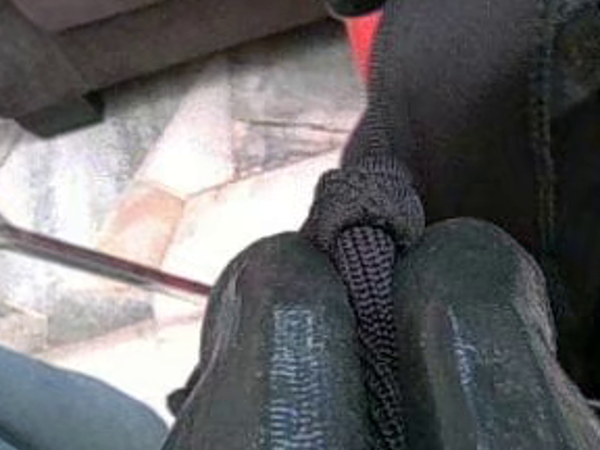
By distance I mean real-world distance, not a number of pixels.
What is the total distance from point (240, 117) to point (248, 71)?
86 millimetres

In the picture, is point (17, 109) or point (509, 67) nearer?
point (509, 67)

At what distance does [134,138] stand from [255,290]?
117.1cm

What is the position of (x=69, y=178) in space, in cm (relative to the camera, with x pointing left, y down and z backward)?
(33.7, -6.8, -121.2)

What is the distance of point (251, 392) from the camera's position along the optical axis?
2.52 inches

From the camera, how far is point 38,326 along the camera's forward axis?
1080mm

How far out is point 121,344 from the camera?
1.025 meters

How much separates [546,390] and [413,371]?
11 millimetres

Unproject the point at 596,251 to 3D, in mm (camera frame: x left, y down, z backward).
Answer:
(-59, 5, -168)

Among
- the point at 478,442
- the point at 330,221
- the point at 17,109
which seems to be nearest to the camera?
the point at 478,442

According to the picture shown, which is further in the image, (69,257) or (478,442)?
(69,257)

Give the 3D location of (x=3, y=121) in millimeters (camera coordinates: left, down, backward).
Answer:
(476, -164, -1325)

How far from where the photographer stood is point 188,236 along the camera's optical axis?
1.085 metres

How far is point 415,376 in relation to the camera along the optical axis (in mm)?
69

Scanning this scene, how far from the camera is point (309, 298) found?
0.074 meters

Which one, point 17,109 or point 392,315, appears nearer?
point 392,315

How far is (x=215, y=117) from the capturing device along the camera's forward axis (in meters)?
1.190

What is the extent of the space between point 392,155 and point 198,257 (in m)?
0.935

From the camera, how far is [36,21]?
3.499 feet

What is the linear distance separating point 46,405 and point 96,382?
0.227ft

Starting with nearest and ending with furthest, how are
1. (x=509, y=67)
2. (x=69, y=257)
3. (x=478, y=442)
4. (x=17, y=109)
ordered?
(x=478, y=442)
(x=509, y=67)
(x=69, y=257)
(x=17, y=109)

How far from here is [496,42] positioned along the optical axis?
13.8cm

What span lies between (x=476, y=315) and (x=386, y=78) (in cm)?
7.9
